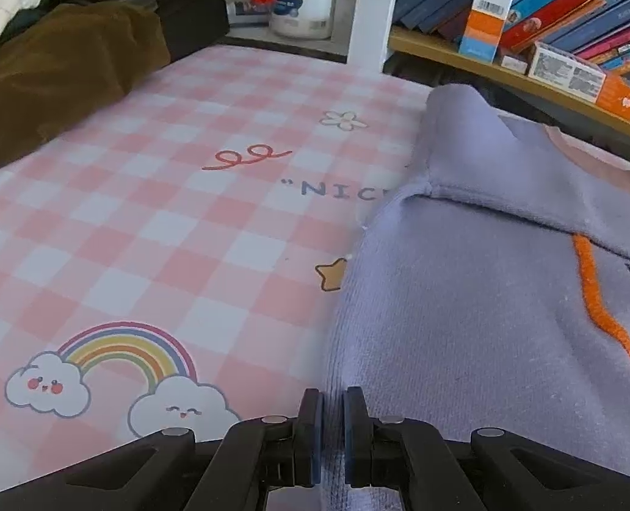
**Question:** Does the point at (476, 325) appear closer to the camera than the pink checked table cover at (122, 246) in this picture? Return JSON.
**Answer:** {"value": true}

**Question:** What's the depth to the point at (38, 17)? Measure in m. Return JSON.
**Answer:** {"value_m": 0.364}

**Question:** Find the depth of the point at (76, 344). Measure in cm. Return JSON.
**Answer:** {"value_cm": 18.0}

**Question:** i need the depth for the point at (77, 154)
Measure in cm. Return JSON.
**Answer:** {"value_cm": 29.7}

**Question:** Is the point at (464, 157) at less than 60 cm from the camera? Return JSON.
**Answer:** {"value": true}

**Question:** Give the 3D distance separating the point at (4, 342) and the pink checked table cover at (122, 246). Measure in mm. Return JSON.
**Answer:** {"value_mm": 82}

